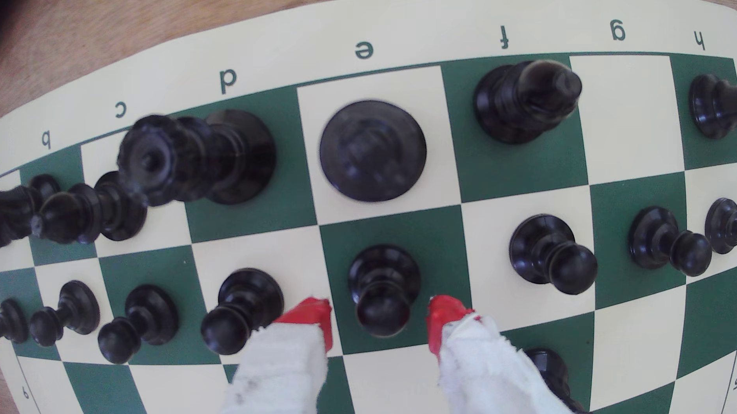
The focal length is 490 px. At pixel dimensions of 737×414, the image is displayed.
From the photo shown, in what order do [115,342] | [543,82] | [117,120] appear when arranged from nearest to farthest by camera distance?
[543,82] → [115,342] → [117,120]

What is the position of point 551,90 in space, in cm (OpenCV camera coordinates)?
(3.3, -2.2, 8.1)

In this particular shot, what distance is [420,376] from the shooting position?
13.1 centimetres

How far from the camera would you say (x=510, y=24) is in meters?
0.12

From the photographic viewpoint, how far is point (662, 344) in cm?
12.7

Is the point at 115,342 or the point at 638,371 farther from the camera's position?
the point at 638,371

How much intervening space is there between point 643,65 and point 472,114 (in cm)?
5.8

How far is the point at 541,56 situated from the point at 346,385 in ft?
0.36

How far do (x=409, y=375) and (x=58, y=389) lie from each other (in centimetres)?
14.1

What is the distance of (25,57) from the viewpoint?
12.5 cm

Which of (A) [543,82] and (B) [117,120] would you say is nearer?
(A) [543,82]

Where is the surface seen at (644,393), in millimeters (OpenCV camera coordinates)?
(95, 64, 130)

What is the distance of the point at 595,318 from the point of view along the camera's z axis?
12.7cm

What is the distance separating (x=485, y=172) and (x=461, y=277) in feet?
0.10

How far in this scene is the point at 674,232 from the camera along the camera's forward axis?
0.11 meters

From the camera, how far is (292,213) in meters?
0.13

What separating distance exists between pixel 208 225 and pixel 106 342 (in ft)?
0.15

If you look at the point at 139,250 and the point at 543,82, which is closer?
the point at 543,82

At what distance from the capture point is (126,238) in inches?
5.02

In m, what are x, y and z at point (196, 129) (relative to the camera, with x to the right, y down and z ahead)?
(-0.032, -0.015, 0.085)

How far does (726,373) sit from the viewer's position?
0.420 ft

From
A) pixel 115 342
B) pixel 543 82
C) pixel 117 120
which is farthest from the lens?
pixel 117 120

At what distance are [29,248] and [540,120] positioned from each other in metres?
0.17
